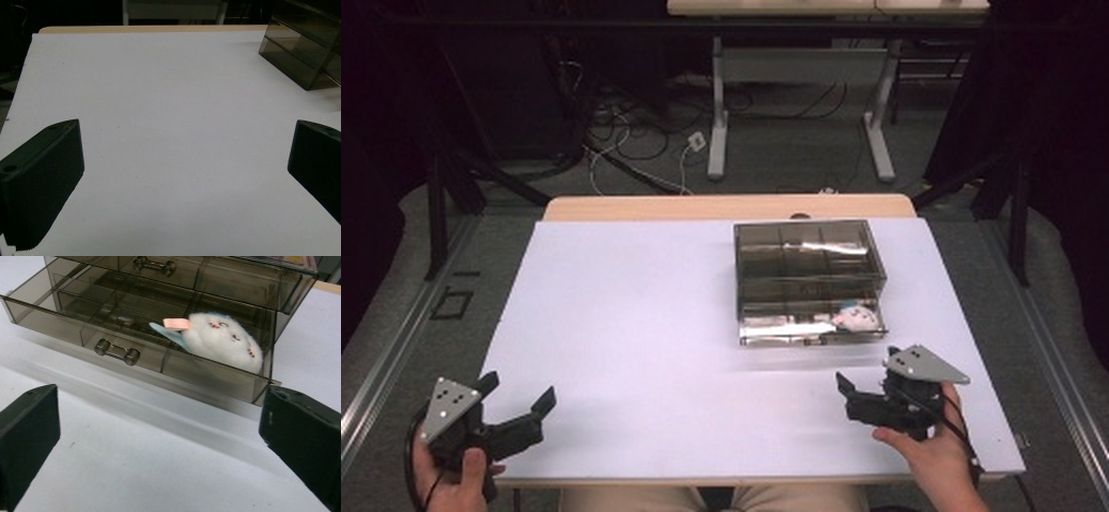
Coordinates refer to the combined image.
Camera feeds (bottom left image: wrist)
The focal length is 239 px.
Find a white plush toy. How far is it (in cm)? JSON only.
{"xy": [225, 339], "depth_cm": 16.1}
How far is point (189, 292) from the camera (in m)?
0.223
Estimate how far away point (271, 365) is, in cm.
16.3
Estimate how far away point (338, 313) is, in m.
0.328
